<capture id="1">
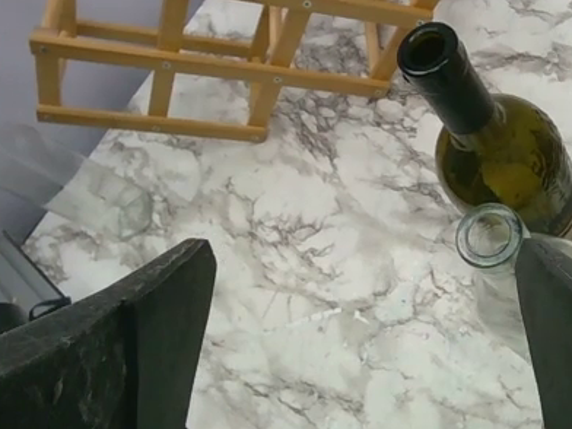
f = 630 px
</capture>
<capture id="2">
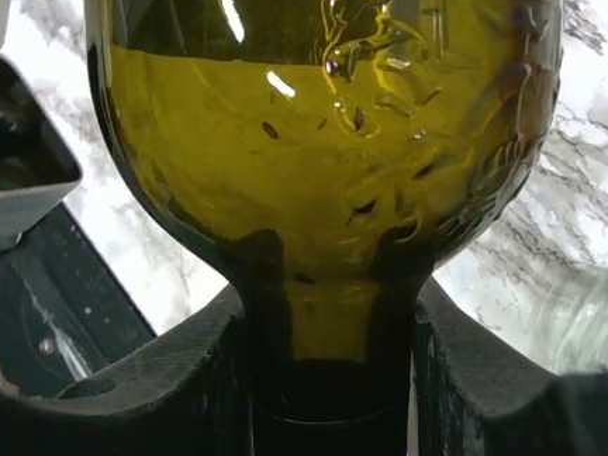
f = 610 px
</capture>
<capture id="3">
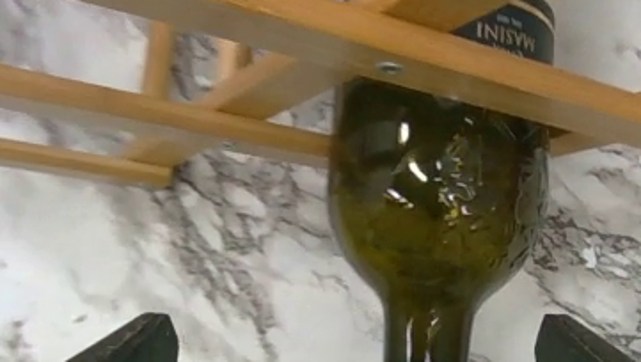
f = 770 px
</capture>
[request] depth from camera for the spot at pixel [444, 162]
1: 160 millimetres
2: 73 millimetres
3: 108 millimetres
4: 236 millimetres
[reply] 4: 236 millimetres
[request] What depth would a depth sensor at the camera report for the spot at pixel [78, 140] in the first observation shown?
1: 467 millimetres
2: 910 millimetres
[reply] 2: 910 millimetres
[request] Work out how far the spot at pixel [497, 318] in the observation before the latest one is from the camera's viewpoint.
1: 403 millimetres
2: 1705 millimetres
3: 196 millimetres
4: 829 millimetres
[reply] 1: 403 millimetres
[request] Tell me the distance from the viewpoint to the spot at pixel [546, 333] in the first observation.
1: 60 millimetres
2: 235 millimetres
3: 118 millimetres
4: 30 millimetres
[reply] 3: 118 millimetres
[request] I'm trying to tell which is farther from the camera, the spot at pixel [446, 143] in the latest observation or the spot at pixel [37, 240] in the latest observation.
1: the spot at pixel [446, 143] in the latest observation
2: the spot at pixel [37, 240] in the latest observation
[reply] 2: the spot at pixel [37, 240] in the latest observation
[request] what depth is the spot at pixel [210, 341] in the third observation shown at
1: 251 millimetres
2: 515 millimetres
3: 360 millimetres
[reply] 3: 360 millimetres
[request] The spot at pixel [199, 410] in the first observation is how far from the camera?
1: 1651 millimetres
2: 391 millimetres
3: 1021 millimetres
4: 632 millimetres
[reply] 4: 632 millimetres
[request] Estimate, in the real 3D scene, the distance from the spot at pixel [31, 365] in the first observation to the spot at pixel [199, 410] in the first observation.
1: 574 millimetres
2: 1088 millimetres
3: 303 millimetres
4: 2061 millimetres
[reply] 1: 574 millimetres
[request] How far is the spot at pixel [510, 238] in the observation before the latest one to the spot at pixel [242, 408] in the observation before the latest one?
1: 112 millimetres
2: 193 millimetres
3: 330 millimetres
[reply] 3: 330 millimetres
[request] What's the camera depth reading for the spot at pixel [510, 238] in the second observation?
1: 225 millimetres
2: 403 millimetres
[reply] 2: 403 millimetres
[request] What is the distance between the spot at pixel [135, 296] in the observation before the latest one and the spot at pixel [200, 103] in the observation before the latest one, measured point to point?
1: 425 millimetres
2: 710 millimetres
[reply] 1: 425 millimetres
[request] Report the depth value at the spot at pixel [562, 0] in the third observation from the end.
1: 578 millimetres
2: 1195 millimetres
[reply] 1: 578 millimetres
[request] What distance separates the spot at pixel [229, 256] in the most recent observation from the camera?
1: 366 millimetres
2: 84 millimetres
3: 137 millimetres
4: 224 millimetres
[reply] 1: 366 millimetres
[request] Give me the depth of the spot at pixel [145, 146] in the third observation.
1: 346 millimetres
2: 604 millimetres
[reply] 1: 346 millimetres
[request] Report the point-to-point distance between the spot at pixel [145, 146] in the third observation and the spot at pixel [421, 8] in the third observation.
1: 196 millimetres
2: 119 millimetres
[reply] 1: 196 millimetres
